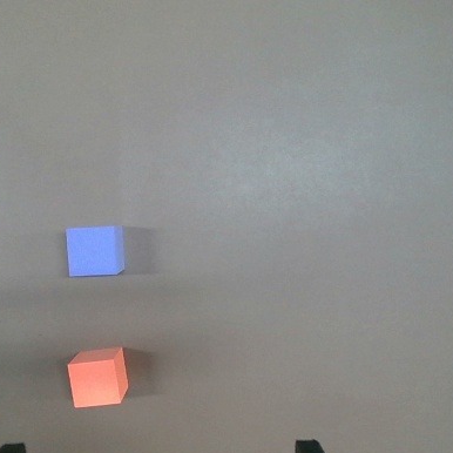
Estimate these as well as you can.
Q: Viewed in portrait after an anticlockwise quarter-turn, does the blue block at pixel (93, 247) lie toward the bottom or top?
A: bottom
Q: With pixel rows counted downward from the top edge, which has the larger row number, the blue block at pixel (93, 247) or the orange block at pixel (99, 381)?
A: the orange block
